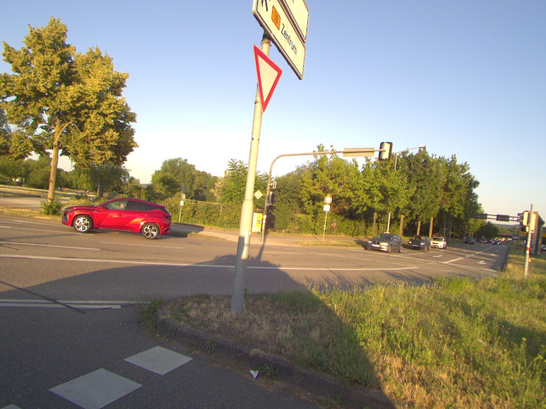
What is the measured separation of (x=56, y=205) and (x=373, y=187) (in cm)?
2573

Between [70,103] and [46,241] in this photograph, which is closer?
[46,241]

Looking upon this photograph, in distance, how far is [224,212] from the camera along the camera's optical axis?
1200 inches

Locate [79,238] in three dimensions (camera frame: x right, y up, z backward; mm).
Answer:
(-6990, -1182, -12648)

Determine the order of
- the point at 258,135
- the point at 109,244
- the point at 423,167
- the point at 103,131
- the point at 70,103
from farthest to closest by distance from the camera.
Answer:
the point at 423,167, the point at 103,131, the point at 70,103, the point at 109,244, the point at 258,135

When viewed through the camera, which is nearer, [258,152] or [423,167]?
[258,152]

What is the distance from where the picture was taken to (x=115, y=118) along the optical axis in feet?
63.2

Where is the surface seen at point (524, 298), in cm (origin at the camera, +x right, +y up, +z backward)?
(629, -229, -918)

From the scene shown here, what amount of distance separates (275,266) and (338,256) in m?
7.61

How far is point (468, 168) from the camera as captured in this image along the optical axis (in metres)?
56.5

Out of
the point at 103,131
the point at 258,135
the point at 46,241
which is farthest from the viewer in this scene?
the point at 103,131

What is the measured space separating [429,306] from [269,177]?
2695 cm

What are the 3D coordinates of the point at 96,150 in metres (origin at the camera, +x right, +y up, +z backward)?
(-9.64, 2.85, -19.23)

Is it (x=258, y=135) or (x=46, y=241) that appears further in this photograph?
(x=46, y=241)

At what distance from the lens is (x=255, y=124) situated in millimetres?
4843

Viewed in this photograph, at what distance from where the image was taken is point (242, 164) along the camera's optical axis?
33.0 metres

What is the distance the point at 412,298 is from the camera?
7.03 metres

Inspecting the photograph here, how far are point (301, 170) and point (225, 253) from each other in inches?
904

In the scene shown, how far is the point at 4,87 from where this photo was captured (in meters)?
18.0

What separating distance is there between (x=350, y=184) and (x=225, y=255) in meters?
22.1

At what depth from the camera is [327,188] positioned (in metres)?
38.4

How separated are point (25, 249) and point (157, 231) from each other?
6831 millimetres

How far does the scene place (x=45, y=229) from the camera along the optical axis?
14189mm
